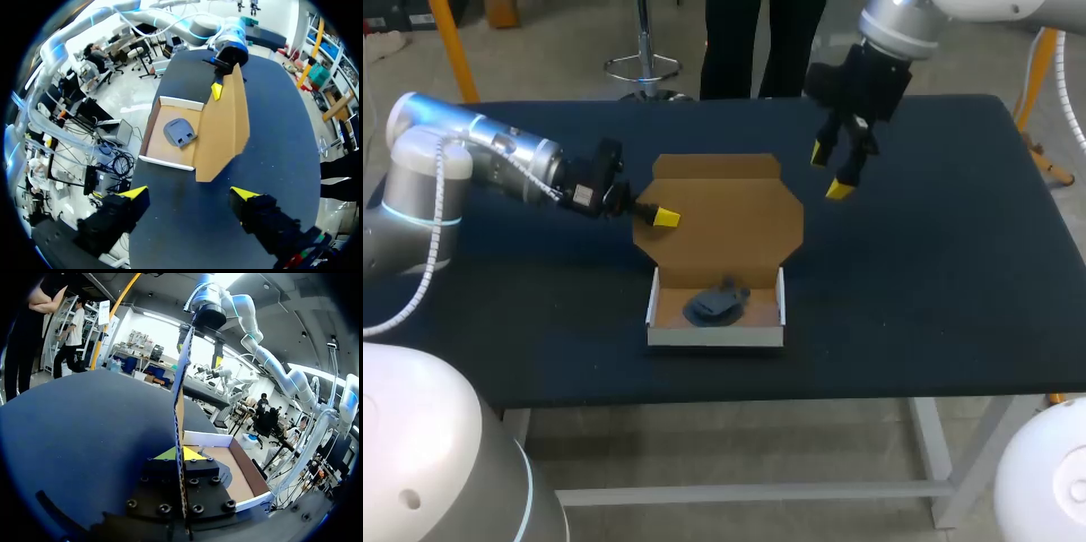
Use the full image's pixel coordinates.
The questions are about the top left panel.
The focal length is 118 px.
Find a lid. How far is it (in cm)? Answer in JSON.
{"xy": [224, 126], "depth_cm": 18.7}
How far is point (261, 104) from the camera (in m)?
0.36
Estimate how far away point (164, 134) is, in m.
0.36
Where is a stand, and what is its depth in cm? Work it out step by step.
Position in the image: (179, 133)
Endpoints: (167, 140), (191, 125)
Span in pixels = sqrt((191 - 167)^2 + (140 - 125)^2) = 28 px
Actual span: about 8.3 cm
Distance from the camera = focal length * actual span / span in pixels = 118 * 8.3 / 28 = 35.0 cm
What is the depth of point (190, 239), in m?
0.24
